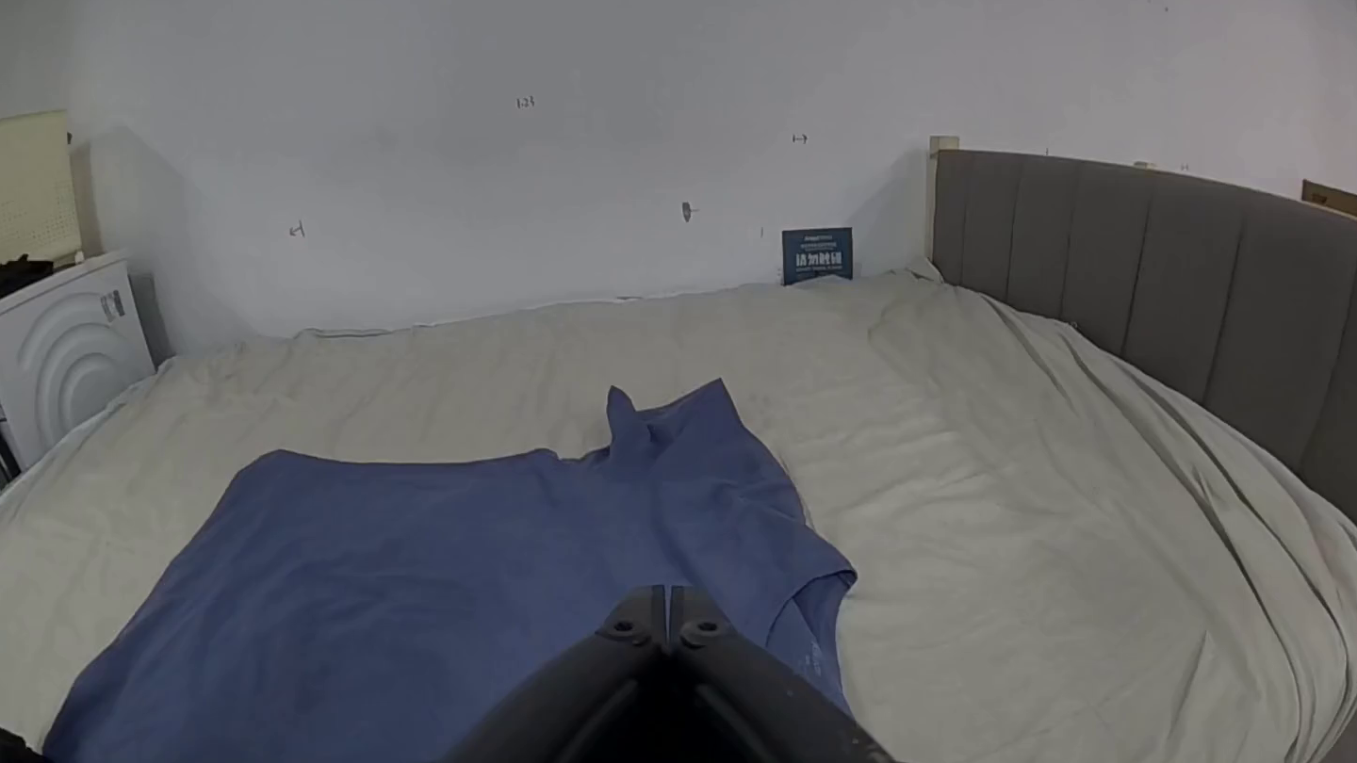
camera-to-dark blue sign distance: 124cm.
